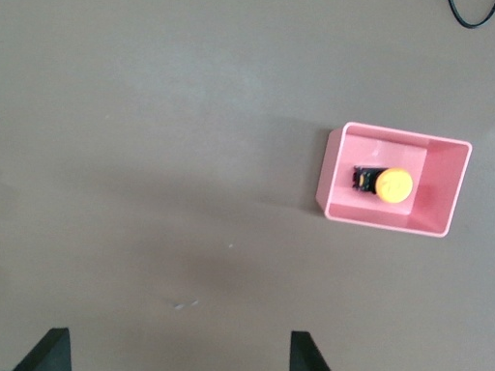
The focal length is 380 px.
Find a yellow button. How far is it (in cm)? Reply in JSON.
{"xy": [393, 184], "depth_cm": 40.9}
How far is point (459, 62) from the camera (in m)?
0.456
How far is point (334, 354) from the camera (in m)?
0.530
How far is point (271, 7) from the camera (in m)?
0.444
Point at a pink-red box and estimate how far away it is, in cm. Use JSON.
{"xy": [434, 159], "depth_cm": 46.1}
